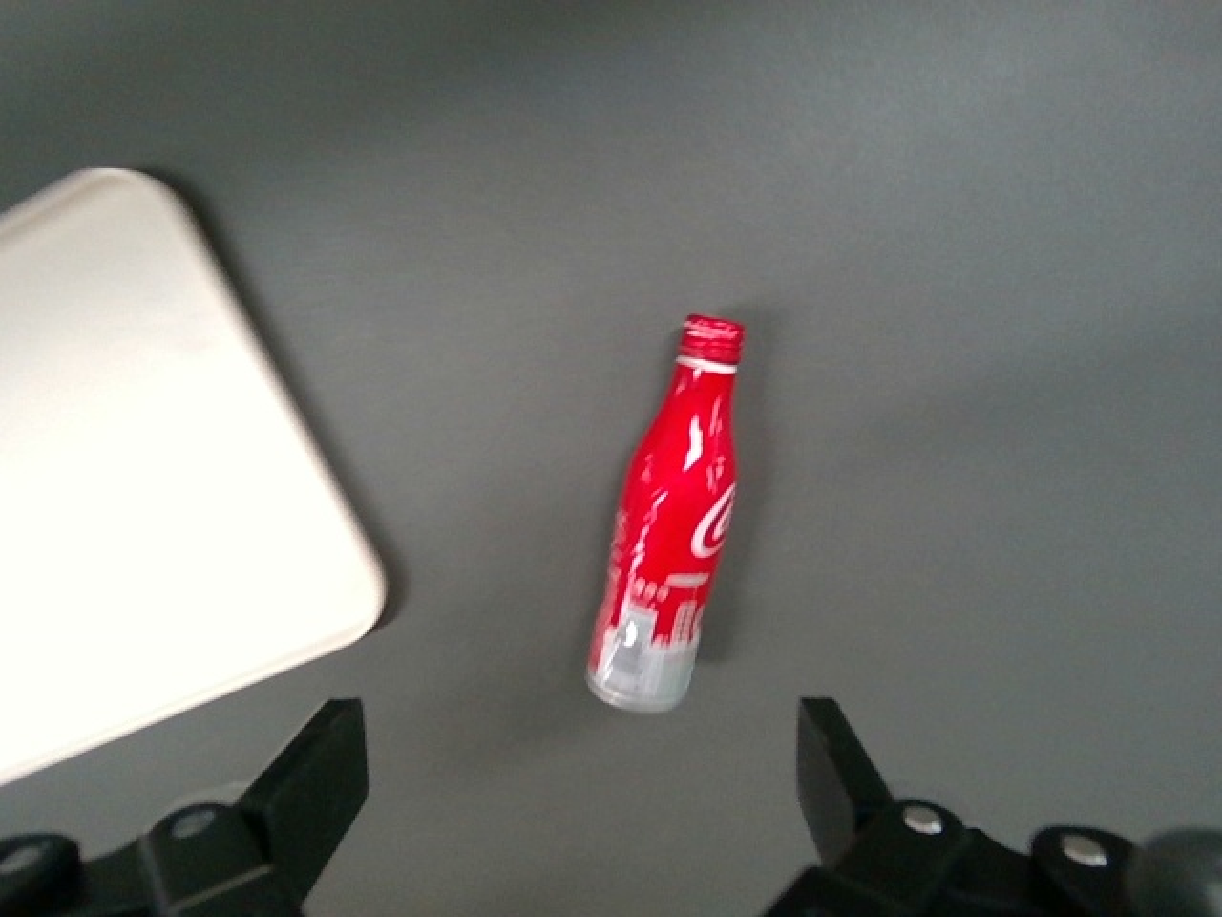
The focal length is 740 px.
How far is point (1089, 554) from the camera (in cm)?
36.4
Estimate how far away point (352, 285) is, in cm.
35.9
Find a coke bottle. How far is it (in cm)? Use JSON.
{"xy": [669, 526], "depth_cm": 33.0}
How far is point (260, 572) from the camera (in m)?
0.395
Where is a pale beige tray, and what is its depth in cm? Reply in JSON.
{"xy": [155, 480], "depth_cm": 38.8}
